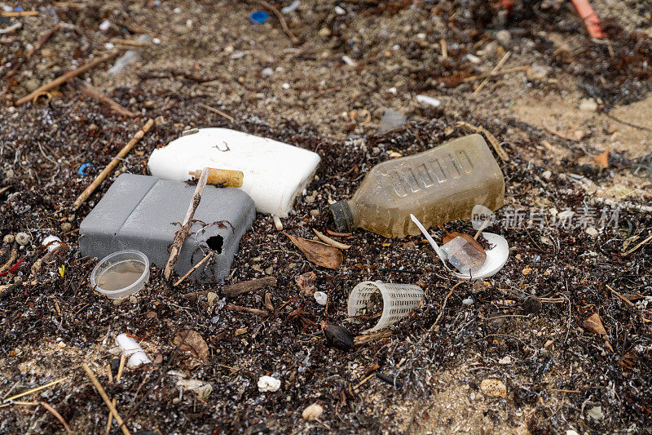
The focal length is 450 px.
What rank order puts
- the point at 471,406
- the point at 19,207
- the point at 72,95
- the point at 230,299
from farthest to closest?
the point at 72,95 > the point at 19,207 > the point at 230,299 > the point at 471,406

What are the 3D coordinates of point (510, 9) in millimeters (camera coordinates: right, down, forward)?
(1760, -1981, 4324)

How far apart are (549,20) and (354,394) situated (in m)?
4.05

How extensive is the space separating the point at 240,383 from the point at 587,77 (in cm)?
371

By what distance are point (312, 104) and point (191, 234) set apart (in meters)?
1.82

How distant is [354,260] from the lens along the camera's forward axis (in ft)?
8.32

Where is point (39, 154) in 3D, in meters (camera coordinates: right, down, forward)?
(-2.02, -0.44, 3.21)

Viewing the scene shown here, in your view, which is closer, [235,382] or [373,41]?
[235,382]

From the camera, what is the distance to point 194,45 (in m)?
4.33

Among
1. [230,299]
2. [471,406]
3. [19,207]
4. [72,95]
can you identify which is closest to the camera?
[471,406]

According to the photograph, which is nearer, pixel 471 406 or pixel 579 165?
pixel 471 406

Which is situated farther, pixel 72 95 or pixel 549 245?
pixel 72 95

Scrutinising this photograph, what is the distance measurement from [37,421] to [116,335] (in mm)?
450

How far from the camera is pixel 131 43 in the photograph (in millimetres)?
4254

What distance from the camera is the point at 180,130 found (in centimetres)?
328

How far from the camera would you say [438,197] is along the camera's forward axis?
260cm

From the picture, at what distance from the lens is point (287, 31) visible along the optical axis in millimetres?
4598

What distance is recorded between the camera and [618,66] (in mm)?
3836

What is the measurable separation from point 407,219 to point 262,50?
2.66 meters

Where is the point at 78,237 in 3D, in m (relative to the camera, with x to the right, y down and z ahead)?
(-1.39, 0.11, 2.55)

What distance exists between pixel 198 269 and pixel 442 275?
129 cm

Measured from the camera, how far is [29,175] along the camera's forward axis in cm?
304

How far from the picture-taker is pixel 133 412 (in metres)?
1.91
